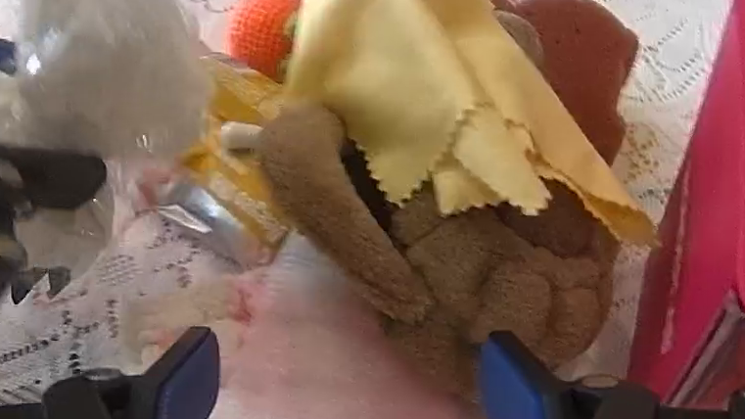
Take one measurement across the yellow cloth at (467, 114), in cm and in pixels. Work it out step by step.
True span ≈ 5.9 cm
Edges: (385, 195), (529, 55)
Apparent span = √((529 − 385)² + (195 − 55)²) = 201 px
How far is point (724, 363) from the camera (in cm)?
12.8
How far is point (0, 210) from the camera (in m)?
0.135
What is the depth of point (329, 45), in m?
0.207
